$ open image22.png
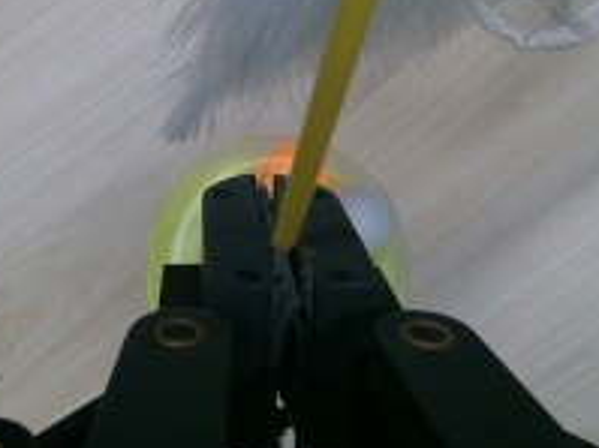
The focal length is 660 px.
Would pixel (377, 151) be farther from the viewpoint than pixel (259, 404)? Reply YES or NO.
YES
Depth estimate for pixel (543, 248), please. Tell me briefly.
Looking through the camera, pixel (543, 248) is about 331 millimeters away.
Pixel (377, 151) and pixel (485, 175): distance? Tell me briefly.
Pixel (377, 151) and pixel (485, 175) sit about 53 millimeters from each other.
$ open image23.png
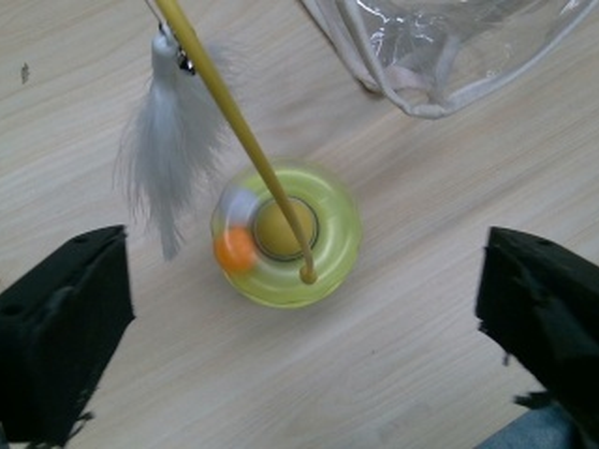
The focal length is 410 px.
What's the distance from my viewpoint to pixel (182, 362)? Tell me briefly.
The distance from the camera to pixel (182, 362) is 264 millimeters.
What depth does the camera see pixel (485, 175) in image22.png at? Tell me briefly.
Seen from the camera, pixel (485, 175) in image22.png lies at a depth of 332 millimeters.
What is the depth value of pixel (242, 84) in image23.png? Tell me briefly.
Along the camera's viewing axis, pixel (242, 84) in image23.png is 302 millimeters out.
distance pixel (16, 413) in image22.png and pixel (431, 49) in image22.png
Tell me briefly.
Between pixel (16, 413) in image22.png and pixel (431, 49) in image22.png, the distance is 281 millimeters.
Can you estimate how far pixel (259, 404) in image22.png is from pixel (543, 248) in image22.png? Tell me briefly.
The estimated distance from pixel (259, 404) in image22.png to pixel (543, 248) in image22.png is 270 millimeters.
